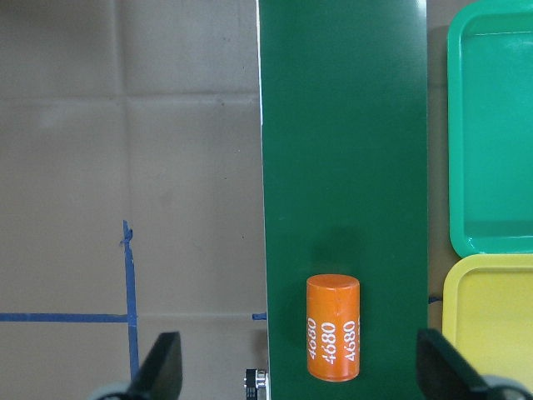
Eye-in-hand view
Looking at the image, is the cylinder situated on the gripper's left or right?
Right.
Which way, and how far, should the hand shift sideways to be centered on the yellow tray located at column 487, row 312?
22.9 cm to the right.
